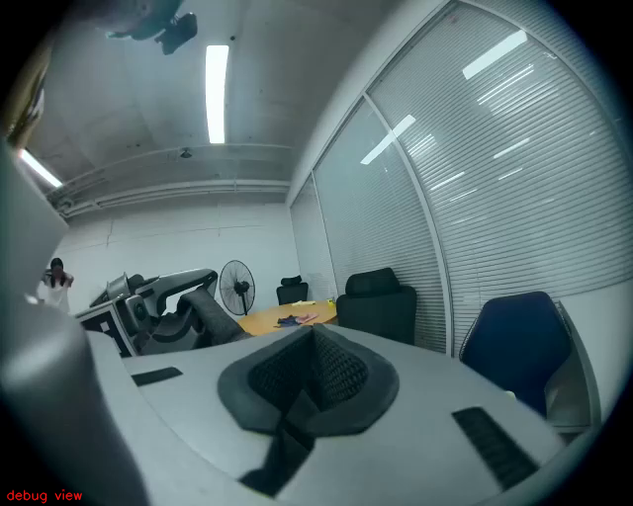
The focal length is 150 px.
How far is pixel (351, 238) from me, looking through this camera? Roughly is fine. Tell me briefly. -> The camera sees pixel (351, 238) at a depth of 1.3m.
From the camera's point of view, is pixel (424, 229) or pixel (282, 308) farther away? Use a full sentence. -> In terms of distance to the camera, between pixel (282, 308) and pixel (424, 229) the larger belongs to pixel (282, 308).
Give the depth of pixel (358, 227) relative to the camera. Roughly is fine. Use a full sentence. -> From where the picture was taken, pixel (358, 227) is about 1.2m away.
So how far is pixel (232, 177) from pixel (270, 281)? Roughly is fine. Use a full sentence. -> The direct distance between pixel (232, 177) and pixel (270, 281) works out to 2.0m.
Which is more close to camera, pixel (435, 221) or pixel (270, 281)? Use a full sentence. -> The nearer to the camera, of pixel (435, 221) and pixel (270, 281), is pixel (435, 221).
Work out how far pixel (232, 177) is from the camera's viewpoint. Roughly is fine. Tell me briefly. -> Pixel (232, 177) lies at roughly 2.3m from the camera.
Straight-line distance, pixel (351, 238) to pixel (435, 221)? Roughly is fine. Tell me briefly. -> The distance separating pixel (351, 238) and pixel (435, 221) is roughly 0.7m.
